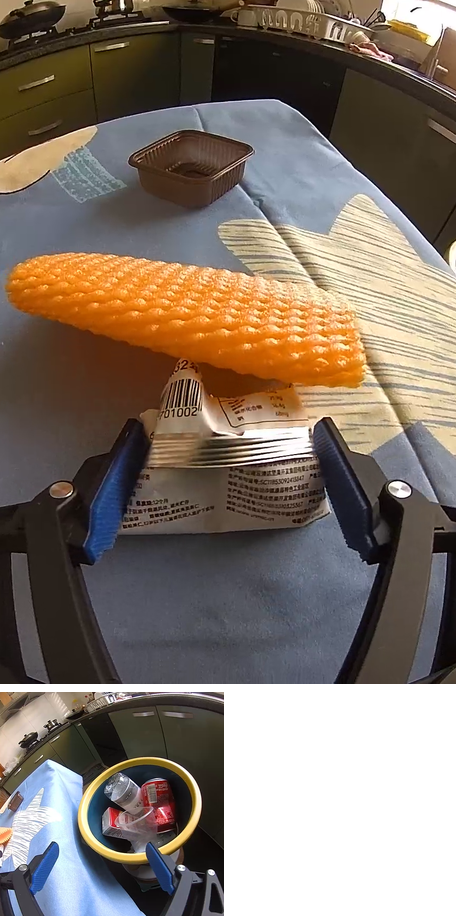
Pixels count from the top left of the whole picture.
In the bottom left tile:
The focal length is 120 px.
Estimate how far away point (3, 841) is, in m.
0.212
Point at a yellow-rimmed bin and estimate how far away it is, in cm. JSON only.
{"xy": [82, 818], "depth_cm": 22.2}
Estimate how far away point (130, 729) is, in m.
0.557
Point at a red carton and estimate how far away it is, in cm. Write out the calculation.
Position in the image: (109, 820)
Edges: (113, 808), (114, 837)
Span in pixels = sqrt((114 - 113)^2 + (837 - 808)^2) = 29 px
Physical span ≈ 6.4 cm
Depth = focal length * physical span / span in pixels = 120 * 6.4 / 29 = 26.5 cm
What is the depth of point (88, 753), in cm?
153.2
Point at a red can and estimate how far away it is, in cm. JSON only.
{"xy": [159, 802], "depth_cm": 22.1}
